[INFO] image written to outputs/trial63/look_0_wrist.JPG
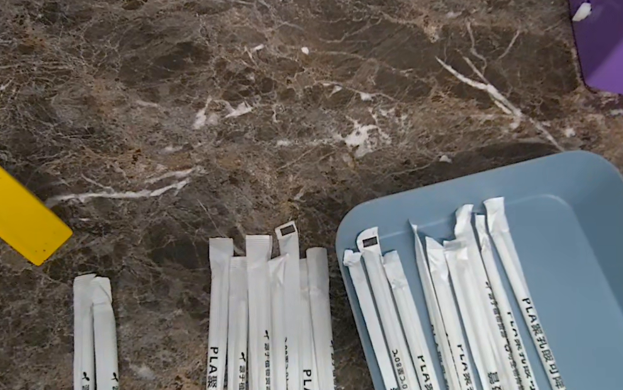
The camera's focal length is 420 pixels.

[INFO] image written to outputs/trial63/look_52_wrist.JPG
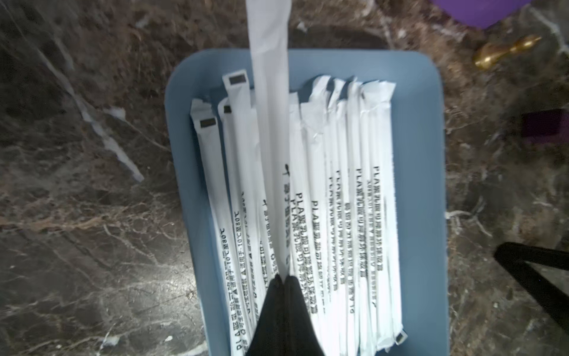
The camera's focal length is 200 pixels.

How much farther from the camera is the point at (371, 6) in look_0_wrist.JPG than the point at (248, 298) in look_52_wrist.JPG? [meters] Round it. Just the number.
0.23
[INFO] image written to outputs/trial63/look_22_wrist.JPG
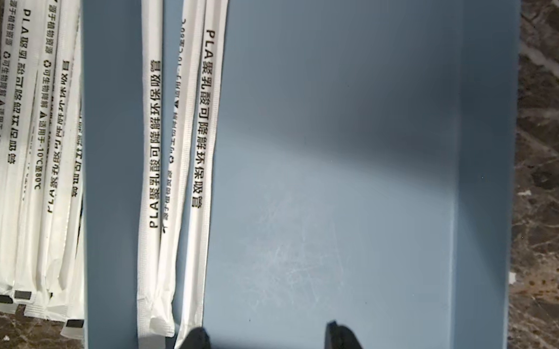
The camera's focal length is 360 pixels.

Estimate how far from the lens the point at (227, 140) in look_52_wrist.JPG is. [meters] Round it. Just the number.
0.13
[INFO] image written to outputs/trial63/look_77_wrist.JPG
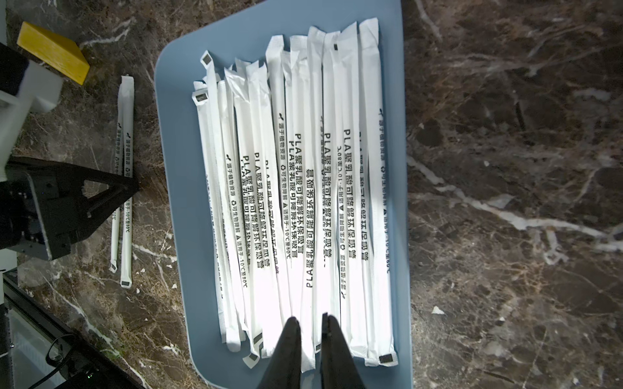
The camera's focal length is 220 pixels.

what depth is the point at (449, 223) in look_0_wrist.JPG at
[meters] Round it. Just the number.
0.29
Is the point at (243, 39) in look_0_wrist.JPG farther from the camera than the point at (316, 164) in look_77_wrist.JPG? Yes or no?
Yes.
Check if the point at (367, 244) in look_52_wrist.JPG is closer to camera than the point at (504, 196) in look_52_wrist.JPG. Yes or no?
Yes.
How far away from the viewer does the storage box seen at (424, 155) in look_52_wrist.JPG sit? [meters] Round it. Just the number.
0.16
